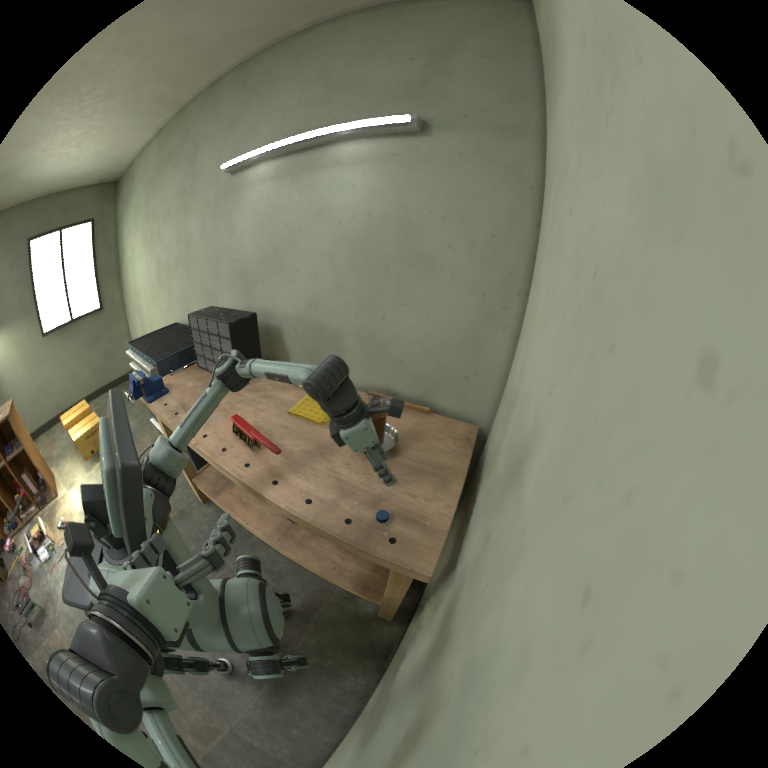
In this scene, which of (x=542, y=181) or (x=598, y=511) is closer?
(x=598, y=511)

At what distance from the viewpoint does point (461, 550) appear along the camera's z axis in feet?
1.92

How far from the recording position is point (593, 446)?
14.9 cm

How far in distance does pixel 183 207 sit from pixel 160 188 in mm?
541

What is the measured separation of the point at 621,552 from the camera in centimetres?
7.5

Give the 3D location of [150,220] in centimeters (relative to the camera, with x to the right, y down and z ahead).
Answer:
(-195.9, -137.2, 138.7)

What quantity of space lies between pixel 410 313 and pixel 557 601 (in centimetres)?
90.9

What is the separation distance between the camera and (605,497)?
11.1 centimetres

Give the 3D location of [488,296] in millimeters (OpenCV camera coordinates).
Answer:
(331, -277, 791)

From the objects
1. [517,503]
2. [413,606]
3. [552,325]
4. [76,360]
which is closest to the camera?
[517,503]

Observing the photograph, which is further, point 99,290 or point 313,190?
point 99,290

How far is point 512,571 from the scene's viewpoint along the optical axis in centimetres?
20.4

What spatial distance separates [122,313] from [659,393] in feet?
14.09

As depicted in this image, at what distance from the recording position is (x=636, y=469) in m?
0.09

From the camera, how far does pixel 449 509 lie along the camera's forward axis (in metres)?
0.66

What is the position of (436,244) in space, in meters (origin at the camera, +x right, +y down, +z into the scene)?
(0.168, -0.447, 0.785)

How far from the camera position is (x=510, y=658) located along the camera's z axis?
106 mm

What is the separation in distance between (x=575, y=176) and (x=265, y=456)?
994mm

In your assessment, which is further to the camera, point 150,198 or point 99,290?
point 99,290

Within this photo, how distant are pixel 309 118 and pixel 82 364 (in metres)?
3.76

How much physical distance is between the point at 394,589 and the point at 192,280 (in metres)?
1.99

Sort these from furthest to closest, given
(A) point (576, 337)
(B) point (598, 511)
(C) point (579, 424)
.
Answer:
1. (A) point (576, 337)
2. (C) point (579, 424)
3. (B) point (598, 511)

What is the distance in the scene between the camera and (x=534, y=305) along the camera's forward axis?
59.2 centimetres
